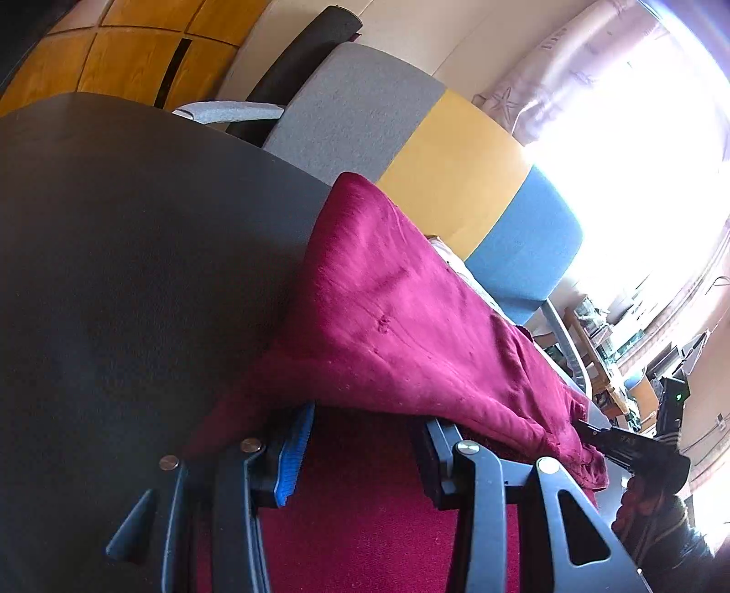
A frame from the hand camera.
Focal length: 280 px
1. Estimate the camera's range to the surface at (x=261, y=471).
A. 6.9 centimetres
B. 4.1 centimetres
A
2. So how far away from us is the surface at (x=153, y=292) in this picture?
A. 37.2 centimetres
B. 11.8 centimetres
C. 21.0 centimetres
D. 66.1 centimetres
B
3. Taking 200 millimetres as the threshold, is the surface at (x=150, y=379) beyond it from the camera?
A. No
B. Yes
A
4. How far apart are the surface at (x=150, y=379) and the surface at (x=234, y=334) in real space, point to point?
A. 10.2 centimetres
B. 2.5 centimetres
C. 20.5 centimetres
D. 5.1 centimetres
D
